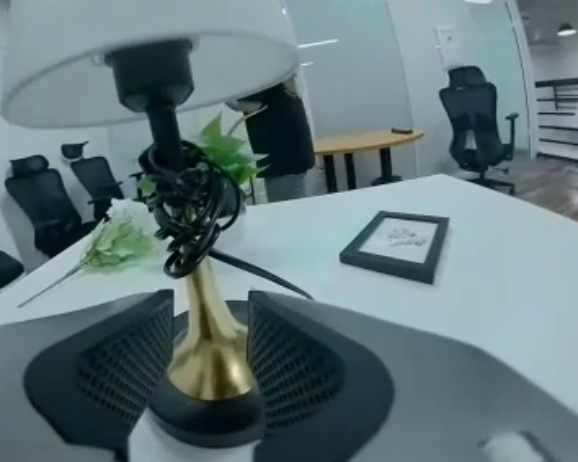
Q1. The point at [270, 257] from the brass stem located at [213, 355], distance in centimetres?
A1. 21cm

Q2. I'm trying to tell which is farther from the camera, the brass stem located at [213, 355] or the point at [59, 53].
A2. The brass stem located at [213, 355]

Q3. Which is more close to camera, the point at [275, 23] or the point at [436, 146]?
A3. The point at [275, 23]

